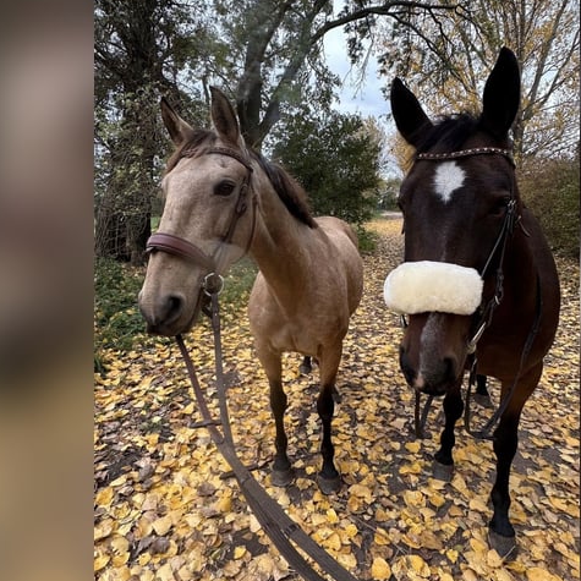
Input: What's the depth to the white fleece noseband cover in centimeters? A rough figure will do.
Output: 110 cm
